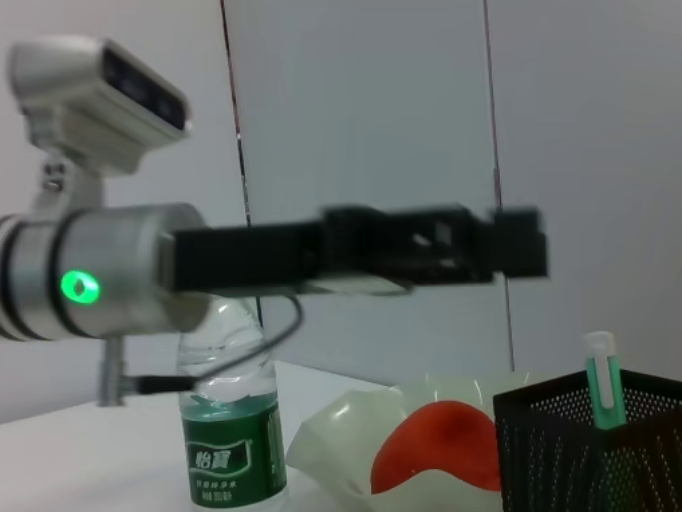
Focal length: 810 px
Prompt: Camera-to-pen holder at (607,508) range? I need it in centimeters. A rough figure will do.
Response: 32

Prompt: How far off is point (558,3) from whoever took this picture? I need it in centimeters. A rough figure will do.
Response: 60

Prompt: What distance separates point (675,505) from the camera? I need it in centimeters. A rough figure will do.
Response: 33

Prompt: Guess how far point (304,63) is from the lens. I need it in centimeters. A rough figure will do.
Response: 85

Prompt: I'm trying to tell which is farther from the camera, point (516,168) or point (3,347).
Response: point (3,347)

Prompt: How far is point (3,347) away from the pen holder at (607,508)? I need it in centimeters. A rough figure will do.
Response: 70

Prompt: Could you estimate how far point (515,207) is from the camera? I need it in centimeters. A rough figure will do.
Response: 66

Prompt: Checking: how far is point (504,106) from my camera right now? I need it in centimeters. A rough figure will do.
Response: 65

